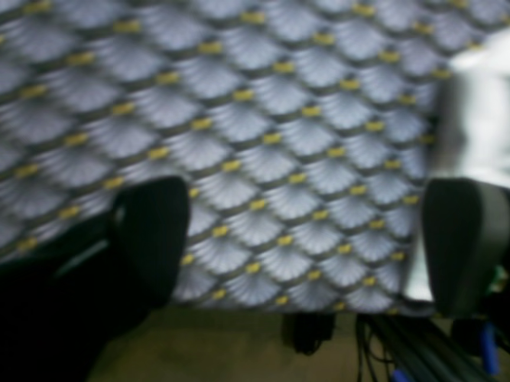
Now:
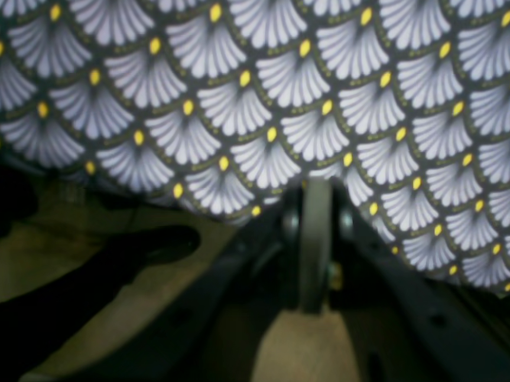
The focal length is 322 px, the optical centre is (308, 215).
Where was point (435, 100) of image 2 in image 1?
[214, 163]
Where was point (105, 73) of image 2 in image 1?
out of view
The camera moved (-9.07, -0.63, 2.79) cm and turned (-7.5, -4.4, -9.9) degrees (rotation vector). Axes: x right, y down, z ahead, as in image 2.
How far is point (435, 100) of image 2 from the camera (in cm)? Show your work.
Same point in image 1: (214, 163)
Lens distortion: small
Corrected for the turn = (214, 163) rotated by (7.5, 4.4, 9.9) degrees = (252, 106)
Shift in x = 252 - 435 = -183 px
Pixels from centre = 252 - 308 = -56 px
Depth = (focal length * move right - pixels from centre * move ahead) / shift = (322 * (-9.07) - (-56) * 2.79) / (-183) = (-2920.54 - (-156.24)) / (-183) = -2764.3 / (-183) = 15.1 cm
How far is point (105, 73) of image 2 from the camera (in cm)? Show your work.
Same point in image 1: out of view, so can't triangulate
Depth ~ 13.5 cm
